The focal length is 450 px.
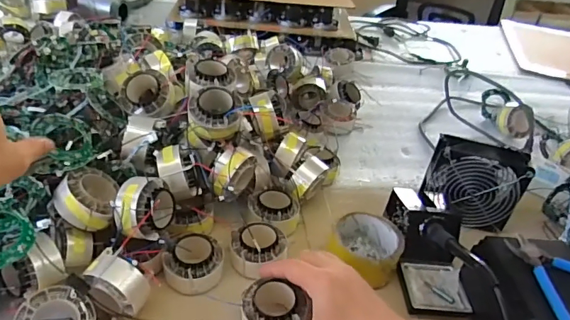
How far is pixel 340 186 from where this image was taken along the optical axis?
26.92 inches

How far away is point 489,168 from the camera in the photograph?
1.982 ft

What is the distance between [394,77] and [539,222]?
0.510 meters

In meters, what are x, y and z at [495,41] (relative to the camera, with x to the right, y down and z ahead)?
(0.642, -0.362, 1.376)

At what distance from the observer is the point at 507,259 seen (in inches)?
18.87

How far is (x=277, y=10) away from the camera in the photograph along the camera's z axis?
3.700 feet

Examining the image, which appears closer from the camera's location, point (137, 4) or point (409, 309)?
point (409, 309)

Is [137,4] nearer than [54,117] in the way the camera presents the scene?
No

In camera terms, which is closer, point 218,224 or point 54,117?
point 54,117

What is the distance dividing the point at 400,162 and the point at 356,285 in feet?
1.335

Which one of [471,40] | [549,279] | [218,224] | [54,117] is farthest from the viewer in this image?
[471,40]

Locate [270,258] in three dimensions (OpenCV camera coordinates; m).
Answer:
(-0.017, 0.113, 0.518)

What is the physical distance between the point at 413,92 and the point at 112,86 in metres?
0.664

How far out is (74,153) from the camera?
49.0cm

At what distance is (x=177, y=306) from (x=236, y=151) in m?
0.189

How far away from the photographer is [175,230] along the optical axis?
1.764 feet

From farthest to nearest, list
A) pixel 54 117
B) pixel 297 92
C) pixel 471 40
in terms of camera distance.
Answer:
pixel 471 40, pixel 297 92, pixel 54 117

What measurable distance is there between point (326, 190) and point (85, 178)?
0.339 meters

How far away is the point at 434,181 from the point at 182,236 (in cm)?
34.5

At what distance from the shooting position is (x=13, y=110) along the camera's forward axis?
1.706 feet

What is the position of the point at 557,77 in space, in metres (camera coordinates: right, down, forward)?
(0.695, -0.211, 1.152)

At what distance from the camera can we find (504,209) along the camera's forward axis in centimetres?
61.1

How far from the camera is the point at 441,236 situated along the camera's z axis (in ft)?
1.716
